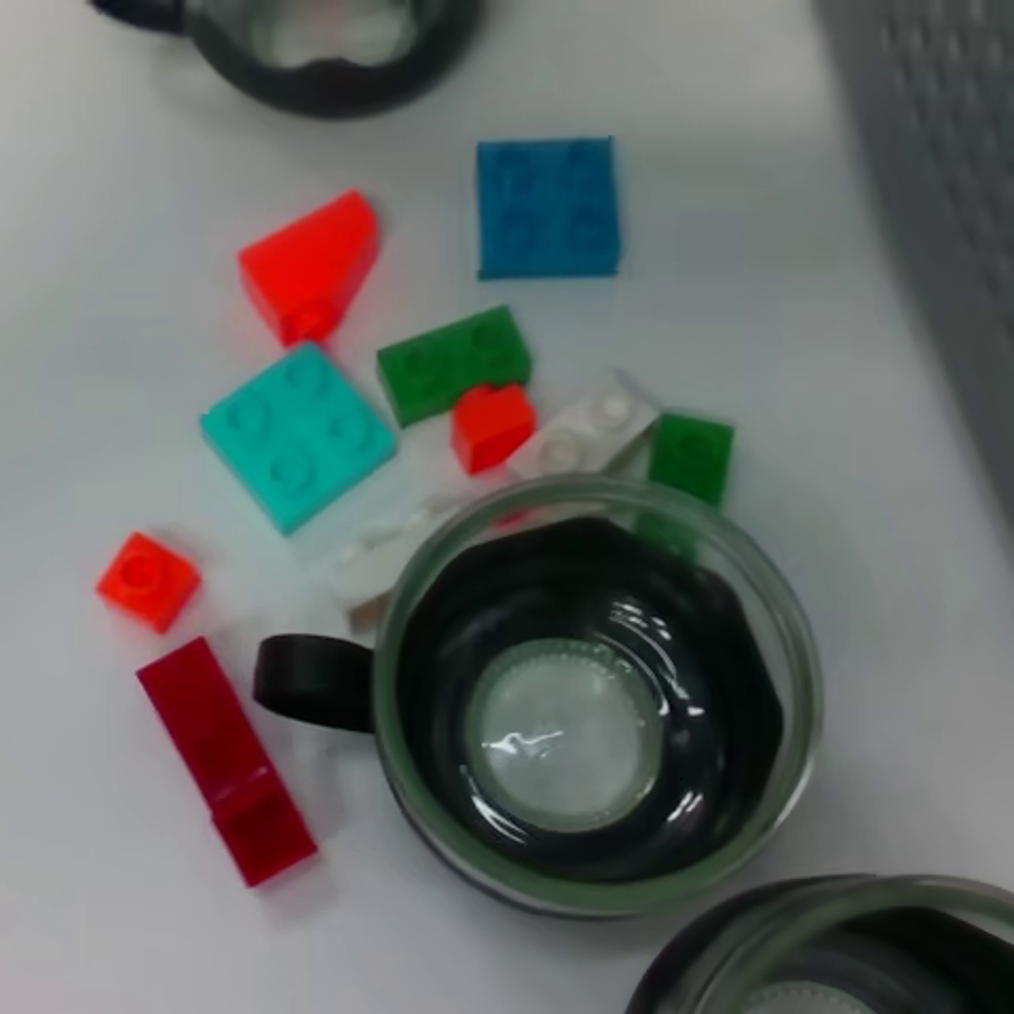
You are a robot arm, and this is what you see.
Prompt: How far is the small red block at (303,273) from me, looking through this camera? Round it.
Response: 28 cm

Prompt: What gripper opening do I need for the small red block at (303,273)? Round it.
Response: 2 cm

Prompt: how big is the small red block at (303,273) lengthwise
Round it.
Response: 3 cm

